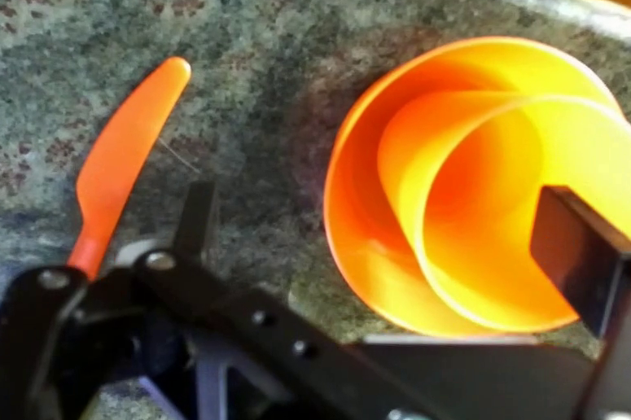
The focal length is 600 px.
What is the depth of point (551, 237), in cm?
15.1
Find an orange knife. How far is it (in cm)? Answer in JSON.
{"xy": [118, 160], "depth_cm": 25.4}
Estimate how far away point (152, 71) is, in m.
0.248
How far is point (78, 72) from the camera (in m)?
0.246
